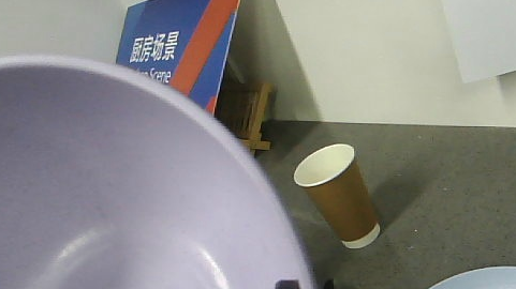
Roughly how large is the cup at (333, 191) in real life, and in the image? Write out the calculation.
True size: about 14.4 cm
Edges: (319, 150), (352, 247)
Size in the image = sqrt((352 - 319)^2 + (247 - 150)^2) = 102 px
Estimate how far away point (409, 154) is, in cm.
88.3
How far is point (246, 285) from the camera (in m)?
0.153
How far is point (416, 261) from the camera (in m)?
0.665
